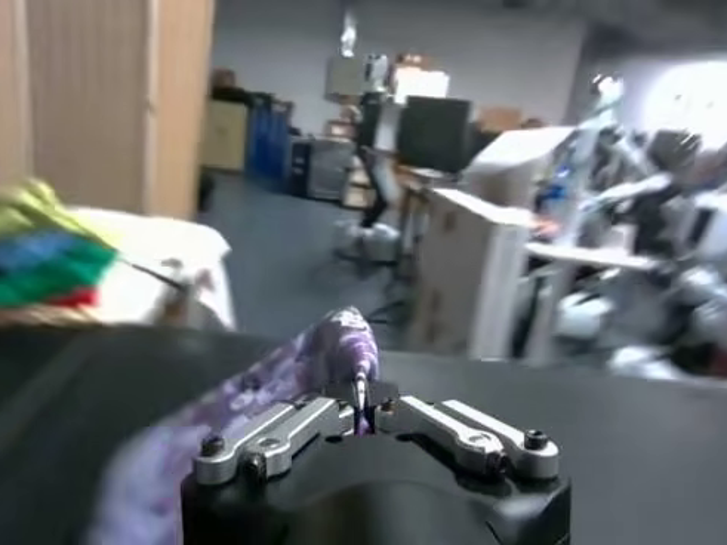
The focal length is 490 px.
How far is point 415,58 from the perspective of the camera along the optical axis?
699.7cm

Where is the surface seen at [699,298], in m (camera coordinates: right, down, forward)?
(1.133, 0.087, 1.685)

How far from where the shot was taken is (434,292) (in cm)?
182.5

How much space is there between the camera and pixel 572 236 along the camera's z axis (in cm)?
152.6

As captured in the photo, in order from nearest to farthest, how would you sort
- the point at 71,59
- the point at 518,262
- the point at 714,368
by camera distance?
the point at 518,262
the point at 71,59
the point at 714,368

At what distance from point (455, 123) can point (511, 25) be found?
5.66 m

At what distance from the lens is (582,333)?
2984mm

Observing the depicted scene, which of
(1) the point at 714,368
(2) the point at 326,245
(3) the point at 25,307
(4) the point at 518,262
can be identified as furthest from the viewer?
(2) the point at 326,245

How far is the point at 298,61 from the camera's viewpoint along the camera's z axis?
7.12 m

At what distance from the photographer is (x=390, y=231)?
156.93 inches

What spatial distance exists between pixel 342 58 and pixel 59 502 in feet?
24.61

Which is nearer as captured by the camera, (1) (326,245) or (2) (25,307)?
(2) (25,307)

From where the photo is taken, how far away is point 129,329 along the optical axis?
0.61m

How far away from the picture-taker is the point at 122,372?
1.715ft

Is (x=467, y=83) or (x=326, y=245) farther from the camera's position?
(x=467, y=83)

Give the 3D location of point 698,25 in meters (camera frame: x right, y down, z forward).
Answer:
(4.364, -3.215, 6.525)

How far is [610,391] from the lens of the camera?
66.2 cm

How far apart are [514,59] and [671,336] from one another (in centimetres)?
571.2

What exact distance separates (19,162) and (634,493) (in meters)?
2.34

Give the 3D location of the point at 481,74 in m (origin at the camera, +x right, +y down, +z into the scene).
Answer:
(1.684, -2.817, 7.014)

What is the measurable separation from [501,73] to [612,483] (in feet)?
24.21

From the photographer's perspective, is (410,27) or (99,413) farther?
(410,27)

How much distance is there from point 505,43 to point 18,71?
649.9 centimetres
